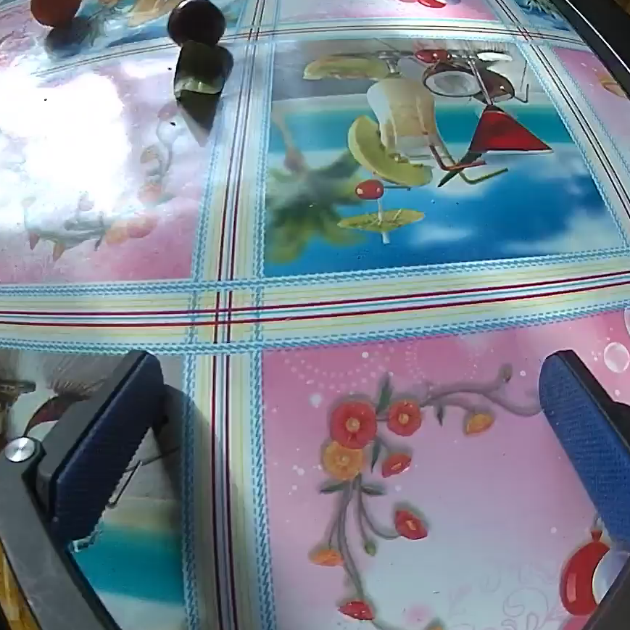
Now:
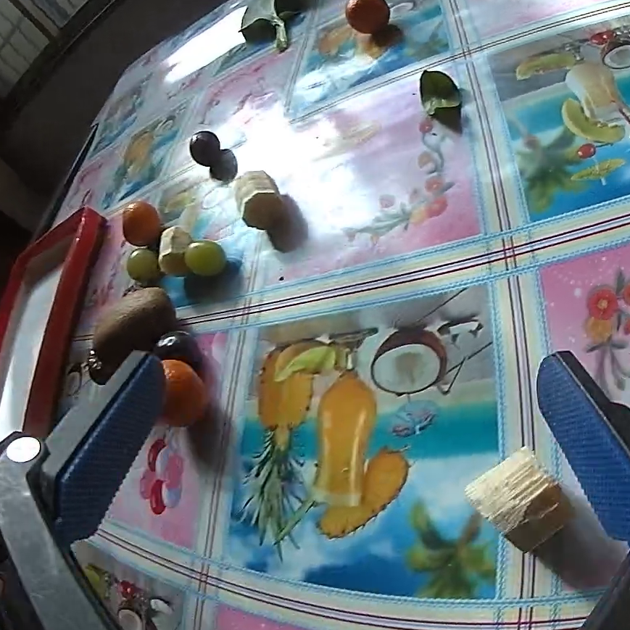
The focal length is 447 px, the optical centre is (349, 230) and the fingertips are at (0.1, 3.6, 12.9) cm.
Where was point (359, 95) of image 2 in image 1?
[113, 58]
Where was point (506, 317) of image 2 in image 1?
[203, 416]
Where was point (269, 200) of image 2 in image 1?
out of view
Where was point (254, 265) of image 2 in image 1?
out of view
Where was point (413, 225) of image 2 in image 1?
[108, 244]
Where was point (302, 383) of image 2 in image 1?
out of view
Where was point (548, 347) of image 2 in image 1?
[260, 474]
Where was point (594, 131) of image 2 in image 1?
[387, 166]
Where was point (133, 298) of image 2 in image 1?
out of view
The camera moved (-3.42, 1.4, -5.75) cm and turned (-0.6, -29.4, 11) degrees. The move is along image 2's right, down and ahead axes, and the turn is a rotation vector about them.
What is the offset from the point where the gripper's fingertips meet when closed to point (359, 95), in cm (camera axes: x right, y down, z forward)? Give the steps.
Same point in image 1: (113, 58)
Lens distortion: too large to triangulate
Depth ≈ 29.9 cm
Right of the camera ≈ 0.7 cm
Down from the camera ≈ -9.4 cm
From the fingertips = (right, down, depth) - fingertips = (0.7, -9.4, 29.9) - (0.1, 3.6, 12.9) = (0.6, -13.0, 17.0) cm
Would closing now pinch that exact spot? no
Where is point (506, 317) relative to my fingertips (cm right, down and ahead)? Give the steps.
Same point in image 1: (203, 416)
Lens distortion: too large to triangulate
Depth ≈ 16.5 cm
Right of the camera ≈ 6.1 cm
Down from the camera ≈ 3.4 cm
From the fingertips = (right, down, depth) - fingertips = (6.1, 3.4, 16.5) - (0.1, 3.6, 12.9) = (6.0, -0.2, 3.6) cm
Would closing now pinch that exact spot? no
